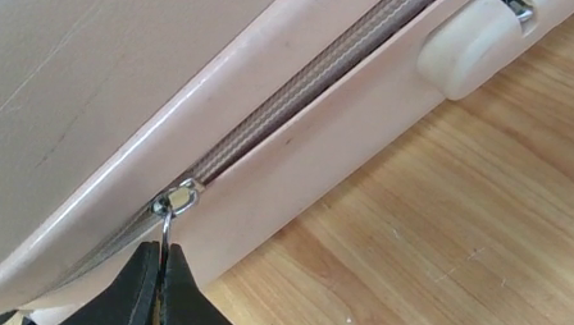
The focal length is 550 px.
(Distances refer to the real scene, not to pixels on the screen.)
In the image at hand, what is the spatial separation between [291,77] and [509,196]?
12.0 cm

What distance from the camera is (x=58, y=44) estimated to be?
0.107 m

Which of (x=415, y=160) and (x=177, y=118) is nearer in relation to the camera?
(x=177, y=118)

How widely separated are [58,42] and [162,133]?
0.035 metres

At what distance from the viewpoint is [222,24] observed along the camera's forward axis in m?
0.125

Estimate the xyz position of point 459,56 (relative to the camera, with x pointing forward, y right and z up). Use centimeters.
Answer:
(17.4, 4.9, 3.1)

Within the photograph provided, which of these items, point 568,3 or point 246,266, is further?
point 246,266

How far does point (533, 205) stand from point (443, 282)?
0.140 ft

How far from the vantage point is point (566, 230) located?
0.216 m

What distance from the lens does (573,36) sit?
23.5 cm

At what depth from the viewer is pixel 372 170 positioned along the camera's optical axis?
249mm

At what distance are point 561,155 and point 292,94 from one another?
12.2 cm

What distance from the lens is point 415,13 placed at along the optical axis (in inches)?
6.24

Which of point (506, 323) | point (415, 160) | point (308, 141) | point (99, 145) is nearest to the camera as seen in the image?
point (99, 145)

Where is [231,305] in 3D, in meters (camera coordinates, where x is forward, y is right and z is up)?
(0.254, -0.026, -0.066)

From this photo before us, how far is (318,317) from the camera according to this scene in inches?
9.39

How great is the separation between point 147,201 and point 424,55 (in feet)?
0.313

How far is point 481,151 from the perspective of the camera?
9.25 inches

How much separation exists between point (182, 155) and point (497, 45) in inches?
3.84

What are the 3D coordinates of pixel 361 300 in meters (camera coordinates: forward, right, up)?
(0.234, 0.030, -0.057)

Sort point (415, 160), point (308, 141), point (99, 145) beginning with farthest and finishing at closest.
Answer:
point (415, 160) → point (308, 141) → point (99, 145)

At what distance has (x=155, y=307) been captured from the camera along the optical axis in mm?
98

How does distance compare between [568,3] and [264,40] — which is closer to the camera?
[264,40]
